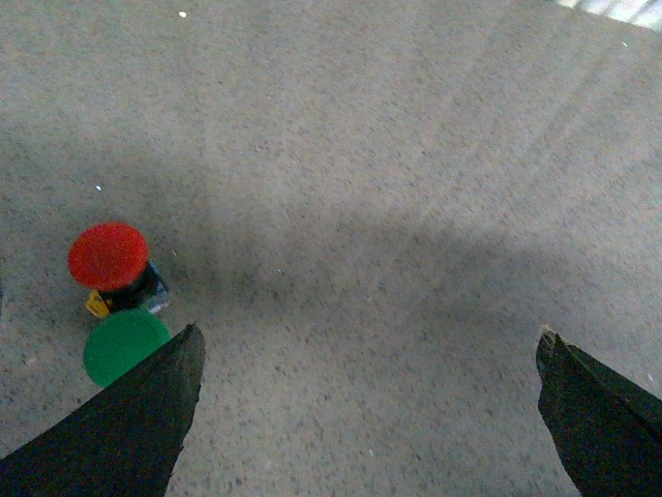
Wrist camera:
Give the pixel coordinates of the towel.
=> I can't find the towel in this picture.
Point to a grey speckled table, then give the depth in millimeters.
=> (394, 166), 337mm
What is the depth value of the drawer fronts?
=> I can't find the drawer fronts in this picture.
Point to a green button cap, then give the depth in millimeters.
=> (121, 343), 176mm
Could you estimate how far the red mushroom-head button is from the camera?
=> 185mm.
